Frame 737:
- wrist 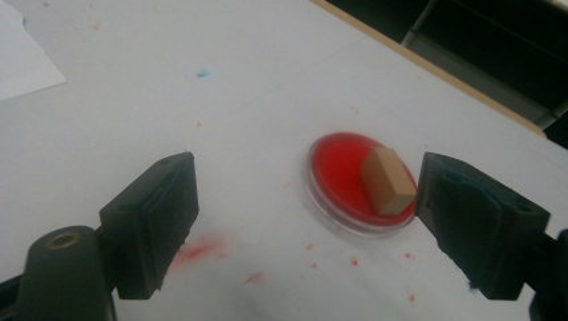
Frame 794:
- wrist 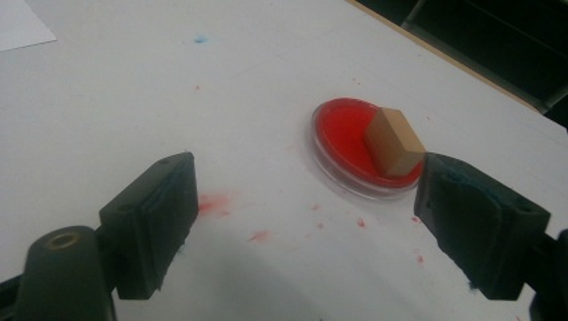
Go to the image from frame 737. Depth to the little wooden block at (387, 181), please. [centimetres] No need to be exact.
approx. 16 cm

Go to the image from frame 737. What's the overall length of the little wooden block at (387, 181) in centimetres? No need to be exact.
approx. 4 cm

